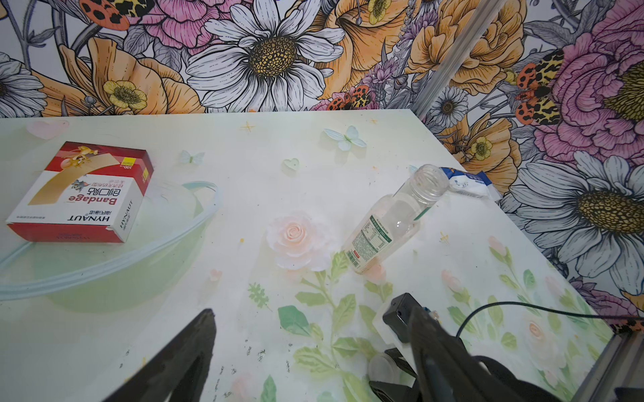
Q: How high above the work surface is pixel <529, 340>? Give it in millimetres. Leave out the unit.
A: 0
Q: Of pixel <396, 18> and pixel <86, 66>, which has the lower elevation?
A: pixel <86, 66>
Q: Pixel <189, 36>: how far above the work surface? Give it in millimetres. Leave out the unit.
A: 148
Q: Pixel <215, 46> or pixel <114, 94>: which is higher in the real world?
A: pixel <215, 46>
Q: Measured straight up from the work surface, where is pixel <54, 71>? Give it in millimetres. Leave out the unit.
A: 80
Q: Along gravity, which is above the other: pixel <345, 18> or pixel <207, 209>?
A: pixel <345, 18>
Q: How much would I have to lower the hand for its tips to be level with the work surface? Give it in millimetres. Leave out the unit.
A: 243
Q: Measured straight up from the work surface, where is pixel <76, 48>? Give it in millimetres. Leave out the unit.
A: 115
